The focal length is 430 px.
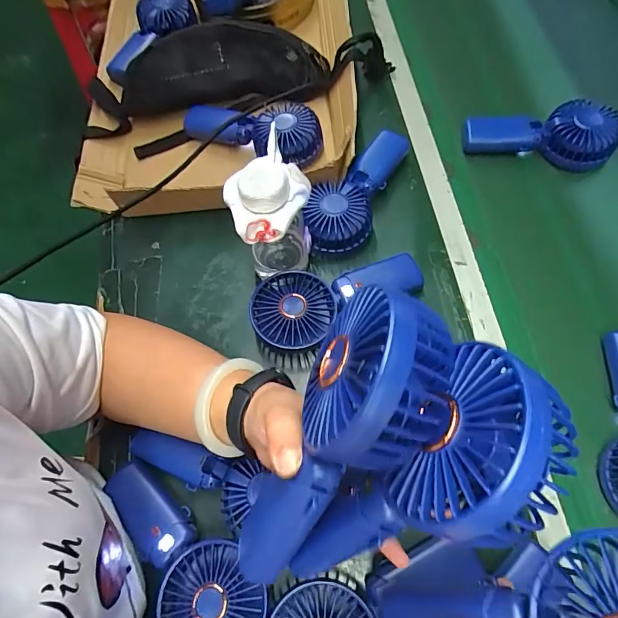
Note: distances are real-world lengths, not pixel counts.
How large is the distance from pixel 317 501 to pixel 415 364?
0.318 feet

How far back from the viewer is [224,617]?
33.2 centimetres

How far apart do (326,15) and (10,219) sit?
1.481 m

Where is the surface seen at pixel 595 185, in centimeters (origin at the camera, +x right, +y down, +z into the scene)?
(36.1, -15.6, 53.7)

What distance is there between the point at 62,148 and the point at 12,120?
0.202 m

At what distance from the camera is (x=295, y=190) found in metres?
0.381

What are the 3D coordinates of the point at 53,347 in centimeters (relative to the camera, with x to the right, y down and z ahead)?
(-18.8, 2.9, 31.4)

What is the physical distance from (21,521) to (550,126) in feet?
2.107

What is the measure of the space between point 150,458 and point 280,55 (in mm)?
508

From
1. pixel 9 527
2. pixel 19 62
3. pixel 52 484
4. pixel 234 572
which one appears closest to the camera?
pixel 9 527

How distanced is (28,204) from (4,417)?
64.40 inches

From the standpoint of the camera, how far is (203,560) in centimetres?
35.4

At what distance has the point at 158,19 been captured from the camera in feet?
1.969

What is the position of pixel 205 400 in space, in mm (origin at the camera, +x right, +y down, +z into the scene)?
(-79, 70, 327)

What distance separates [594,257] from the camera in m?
0.511

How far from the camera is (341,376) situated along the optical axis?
203mm

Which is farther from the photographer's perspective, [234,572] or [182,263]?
[182,263]

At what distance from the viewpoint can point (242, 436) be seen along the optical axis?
31.2 centimetres

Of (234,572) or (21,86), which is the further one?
(21,86)

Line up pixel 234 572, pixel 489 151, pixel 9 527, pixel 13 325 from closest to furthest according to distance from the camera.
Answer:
pixel 9 527 → pixel 13 325 → pixel 234 572 → pixel 489 151

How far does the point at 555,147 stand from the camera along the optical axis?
1.738ft

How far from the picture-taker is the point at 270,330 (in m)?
0.429
